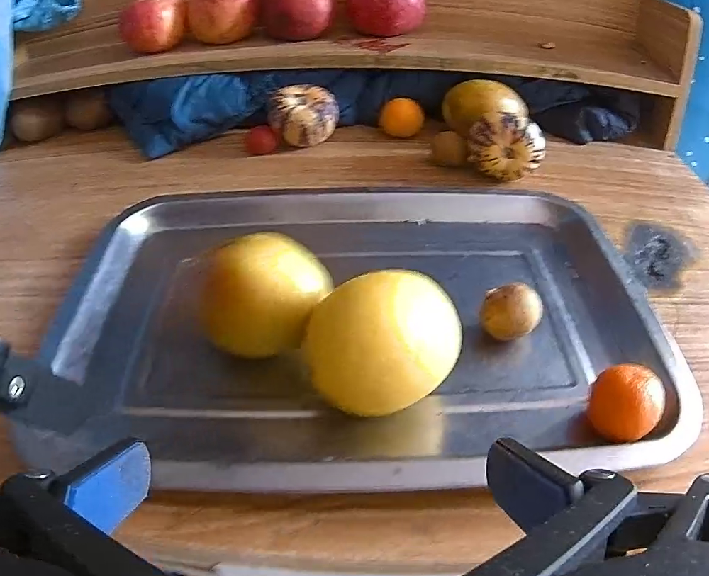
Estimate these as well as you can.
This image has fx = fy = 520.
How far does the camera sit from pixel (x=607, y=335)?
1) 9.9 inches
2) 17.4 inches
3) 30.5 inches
1
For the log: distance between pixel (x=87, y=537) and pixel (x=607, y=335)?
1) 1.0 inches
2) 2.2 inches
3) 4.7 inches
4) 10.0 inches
4
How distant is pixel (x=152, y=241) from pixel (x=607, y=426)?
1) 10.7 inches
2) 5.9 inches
1
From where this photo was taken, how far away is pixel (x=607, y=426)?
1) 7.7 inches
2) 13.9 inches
1
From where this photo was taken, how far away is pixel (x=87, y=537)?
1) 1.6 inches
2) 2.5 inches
2
